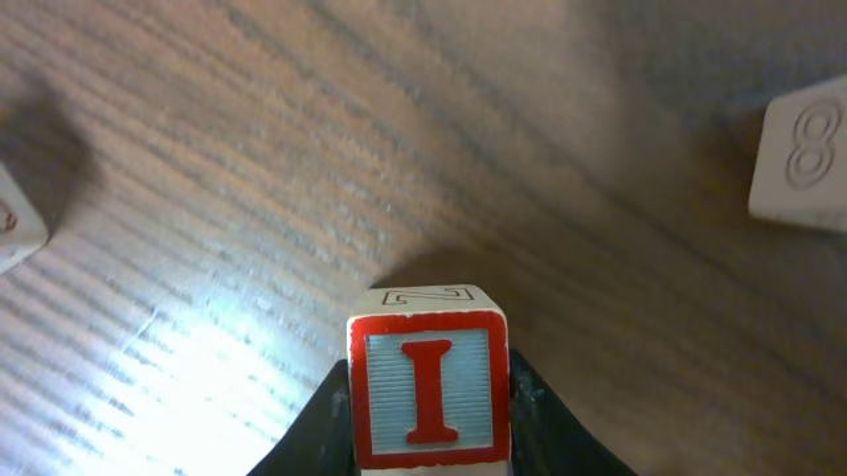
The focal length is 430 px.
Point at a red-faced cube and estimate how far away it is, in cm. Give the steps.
Position in the image: (428, 345)
Edges: (350, 380), (506, 372)
Span in the image = sqrt((506 - 350)**2 + (380 - 372)**2) = 156 px
True span ~ 2.8 cm
Distance from the camera = focal length * true span / span in the image = 430 * 2.8 / 156 = 7.7 cm
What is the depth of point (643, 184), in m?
0.108
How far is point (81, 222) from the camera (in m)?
0.106
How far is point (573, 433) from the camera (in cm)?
6.3
